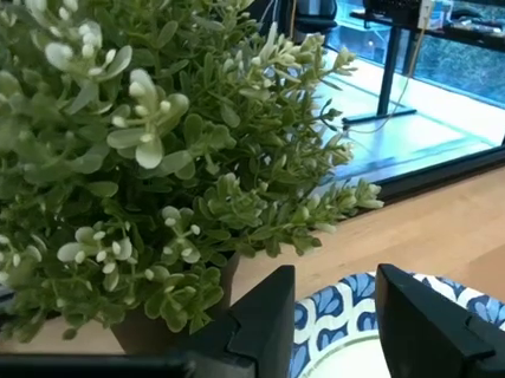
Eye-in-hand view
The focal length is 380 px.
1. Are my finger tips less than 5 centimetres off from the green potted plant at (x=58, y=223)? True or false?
False
